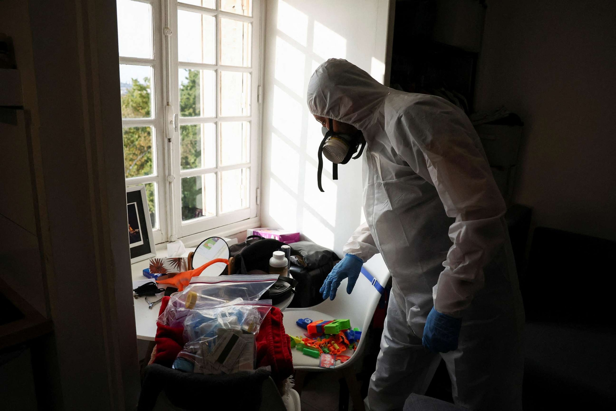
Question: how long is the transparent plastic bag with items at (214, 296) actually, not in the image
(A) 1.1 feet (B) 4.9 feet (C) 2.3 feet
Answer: (A) 1.1 feet

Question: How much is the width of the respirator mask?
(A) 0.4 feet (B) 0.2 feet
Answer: (A) 0.4 feet

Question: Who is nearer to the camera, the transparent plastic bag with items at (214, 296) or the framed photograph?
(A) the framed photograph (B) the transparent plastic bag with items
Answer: (B) the transparent plastic bag with items

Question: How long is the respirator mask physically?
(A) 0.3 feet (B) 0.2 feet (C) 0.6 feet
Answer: (C) 0.6 feet

